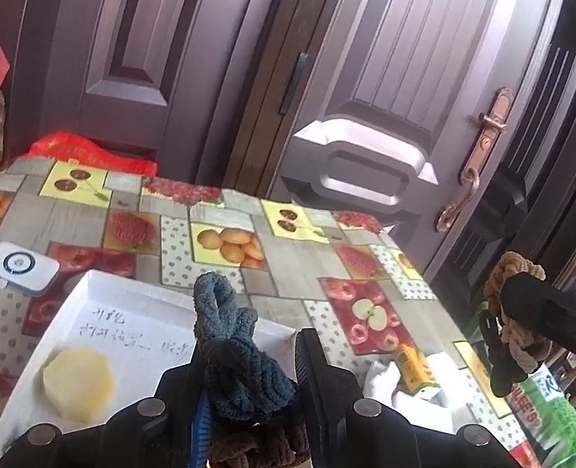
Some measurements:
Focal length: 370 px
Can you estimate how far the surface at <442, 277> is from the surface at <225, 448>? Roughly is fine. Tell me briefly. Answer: Roughly 2.20 m.
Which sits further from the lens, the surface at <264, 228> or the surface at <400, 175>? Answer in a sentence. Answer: The surface at <400, 175> is further away.
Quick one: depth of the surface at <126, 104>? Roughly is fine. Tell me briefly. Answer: Roughly 0.79 m.
